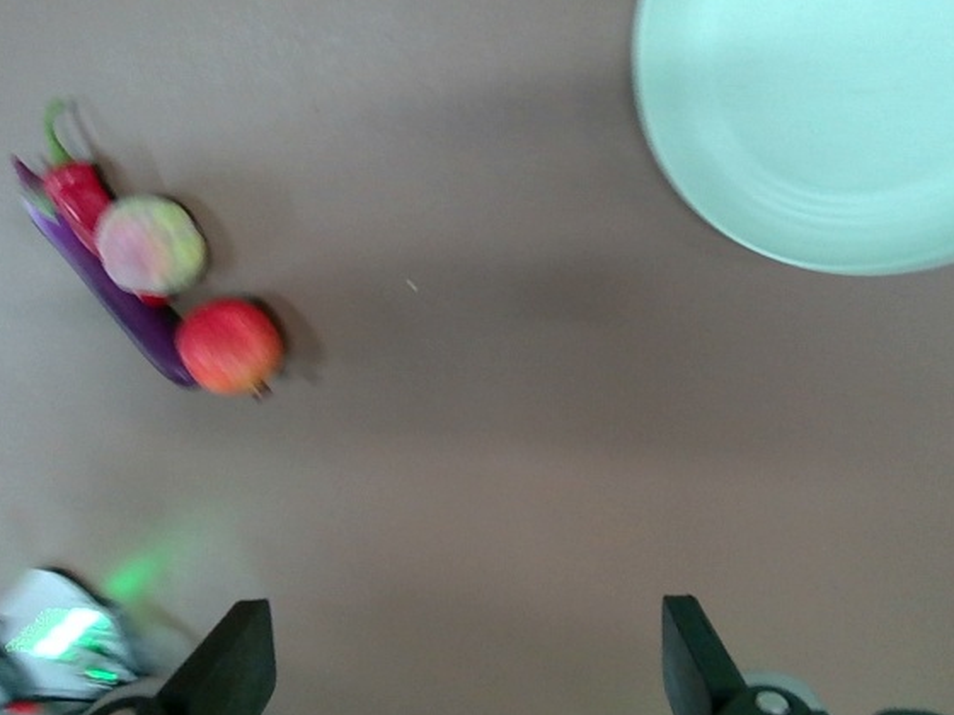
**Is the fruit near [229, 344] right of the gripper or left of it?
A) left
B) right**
A) left

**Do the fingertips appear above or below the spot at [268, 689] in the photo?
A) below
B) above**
B) above

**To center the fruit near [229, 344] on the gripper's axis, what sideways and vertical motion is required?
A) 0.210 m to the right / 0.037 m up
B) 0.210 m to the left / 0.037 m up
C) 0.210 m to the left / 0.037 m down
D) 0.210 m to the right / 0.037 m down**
B) 0.210 m to the left / 0.037 m up

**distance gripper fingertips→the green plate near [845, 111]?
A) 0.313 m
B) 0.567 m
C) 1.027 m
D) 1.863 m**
A) 0.313 m

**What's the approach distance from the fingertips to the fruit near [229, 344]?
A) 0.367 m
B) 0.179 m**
A) 0.367 m

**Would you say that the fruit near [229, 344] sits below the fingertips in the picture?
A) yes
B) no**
B) no

